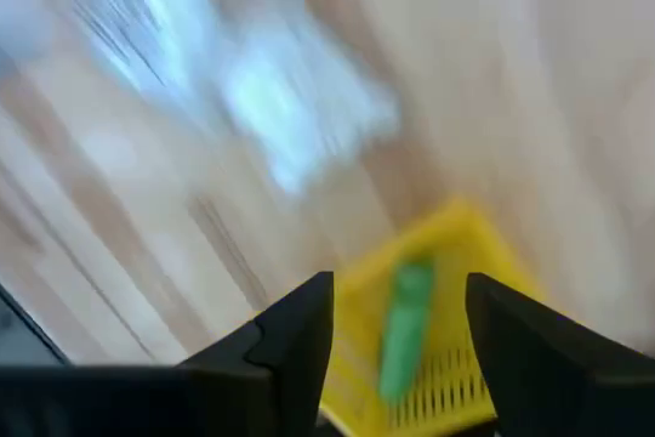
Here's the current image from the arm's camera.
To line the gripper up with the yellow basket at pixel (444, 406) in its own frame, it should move 4.0 centimetres right and 14.0 centimetres down.
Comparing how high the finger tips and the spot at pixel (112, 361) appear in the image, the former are higher.
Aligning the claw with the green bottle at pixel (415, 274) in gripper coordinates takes 2.1 centimetres right and 5.9 centimetres down.
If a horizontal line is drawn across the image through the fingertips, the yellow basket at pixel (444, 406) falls below it.
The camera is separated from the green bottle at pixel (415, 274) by 23.9 centimetres.
